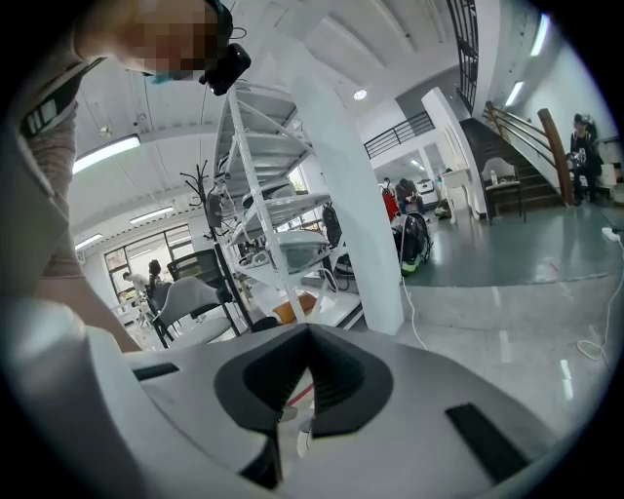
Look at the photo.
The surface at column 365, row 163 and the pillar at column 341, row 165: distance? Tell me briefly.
Somewhere around 15cm.
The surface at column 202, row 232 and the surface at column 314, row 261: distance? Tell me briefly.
Somewhere around 481cm.
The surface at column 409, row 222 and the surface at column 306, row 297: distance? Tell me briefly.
Somewhere around 94cm.
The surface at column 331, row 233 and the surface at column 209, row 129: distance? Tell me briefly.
Somewhere around 266cm.
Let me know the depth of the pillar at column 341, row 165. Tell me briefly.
I'd estimate 73cm.
